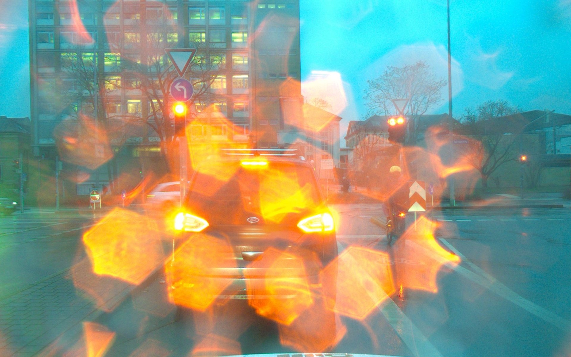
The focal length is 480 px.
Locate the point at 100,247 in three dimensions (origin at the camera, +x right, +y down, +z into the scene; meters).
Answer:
(-11.15, 4.04, 28.21)

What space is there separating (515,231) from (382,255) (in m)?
3.31

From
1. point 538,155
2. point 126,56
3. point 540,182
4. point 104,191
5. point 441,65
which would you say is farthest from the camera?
point 540,182

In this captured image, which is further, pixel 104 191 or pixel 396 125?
pixel 104 191

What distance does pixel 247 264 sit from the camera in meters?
4.63

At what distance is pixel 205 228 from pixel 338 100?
11764mm

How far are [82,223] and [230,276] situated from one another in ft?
85.6

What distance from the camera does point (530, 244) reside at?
11.1 meters

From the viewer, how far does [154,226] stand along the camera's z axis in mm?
12500

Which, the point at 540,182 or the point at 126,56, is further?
the point at 540,182

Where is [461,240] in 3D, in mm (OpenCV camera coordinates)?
(4325, 1556, 12128)

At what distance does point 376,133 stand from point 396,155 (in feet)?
2.47

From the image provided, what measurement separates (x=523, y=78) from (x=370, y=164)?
165 inches

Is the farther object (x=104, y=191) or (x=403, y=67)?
(x=104, y=191)

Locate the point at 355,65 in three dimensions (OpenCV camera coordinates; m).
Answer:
(2.13, -3.40, 15.58)

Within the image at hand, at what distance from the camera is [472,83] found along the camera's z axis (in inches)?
472

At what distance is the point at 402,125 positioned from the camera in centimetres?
1255

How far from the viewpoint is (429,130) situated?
15322 millimetres

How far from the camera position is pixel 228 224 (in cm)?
466

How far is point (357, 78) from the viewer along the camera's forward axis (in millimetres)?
15654

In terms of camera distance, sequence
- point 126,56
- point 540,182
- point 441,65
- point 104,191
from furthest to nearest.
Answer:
1. point 540,182
2. point 104,191
3. point 441,65
4. point 126,56

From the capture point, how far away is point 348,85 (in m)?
15.7

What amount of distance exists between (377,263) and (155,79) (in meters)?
7.29
